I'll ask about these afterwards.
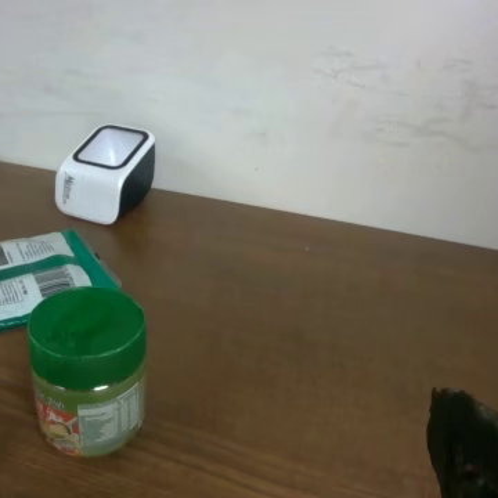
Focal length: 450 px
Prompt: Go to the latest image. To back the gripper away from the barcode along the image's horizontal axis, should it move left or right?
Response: right

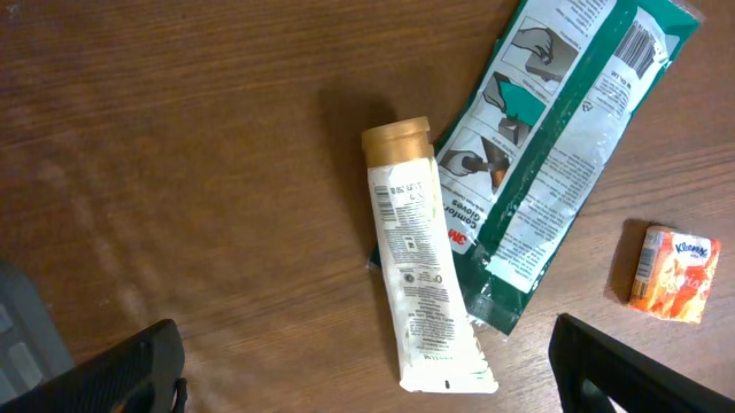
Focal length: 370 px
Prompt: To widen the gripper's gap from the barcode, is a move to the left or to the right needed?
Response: left

